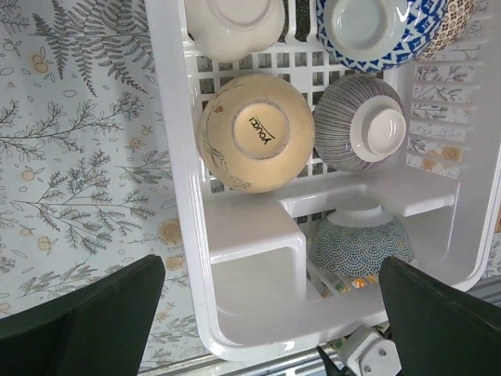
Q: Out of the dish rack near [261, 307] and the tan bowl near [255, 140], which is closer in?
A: The tan bowl, it seems.
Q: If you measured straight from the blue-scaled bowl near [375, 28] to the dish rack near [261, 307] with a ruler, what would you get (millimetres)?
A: ~263 mm
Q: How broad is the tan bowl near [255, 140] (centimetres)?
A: 9.7 cm
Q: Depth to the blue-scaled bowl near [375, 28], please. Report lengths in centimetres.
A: 29.1 cm or so.
